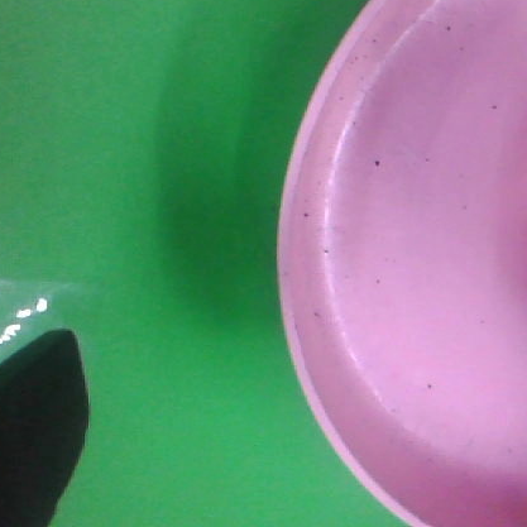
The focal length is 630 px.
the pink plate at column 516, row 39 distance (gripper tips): 113 mm.
